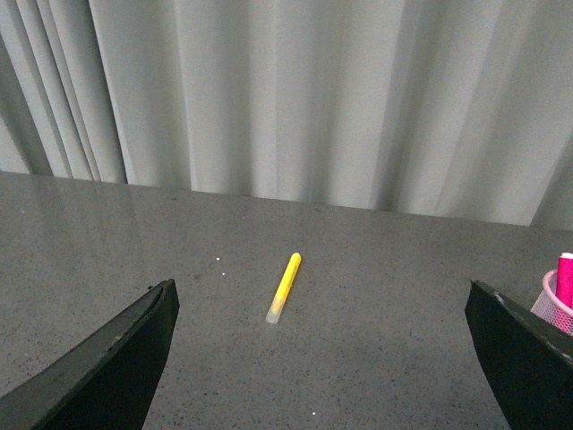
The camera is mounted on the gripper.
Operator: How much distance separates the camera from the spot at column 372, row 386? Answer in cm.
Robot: 37.3 cm.
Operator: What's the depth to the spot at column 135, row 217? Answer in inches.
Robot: 24.9 in.
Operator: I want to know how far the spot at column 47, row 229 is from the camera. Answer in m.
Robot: 0.587 m.
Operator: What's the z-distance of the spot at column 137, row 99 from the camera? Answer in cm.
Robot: 63.6 cm.
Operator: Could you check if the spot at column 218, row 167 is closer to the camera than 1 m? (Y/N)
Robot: Y.
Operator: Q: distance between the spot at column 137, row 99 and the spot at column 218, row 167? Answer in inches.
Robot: 7.3 in.
